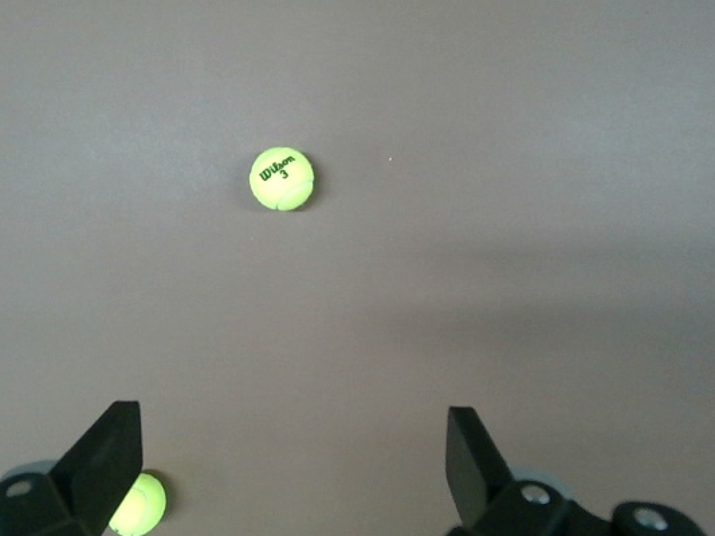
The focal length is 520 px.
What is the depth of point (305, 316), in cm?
61.3
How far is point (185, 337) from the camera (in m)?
0.620
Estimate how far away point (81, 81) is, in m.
0.595
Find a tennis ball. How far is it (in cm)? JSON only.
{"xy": [283, 173], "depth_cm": 53.7}
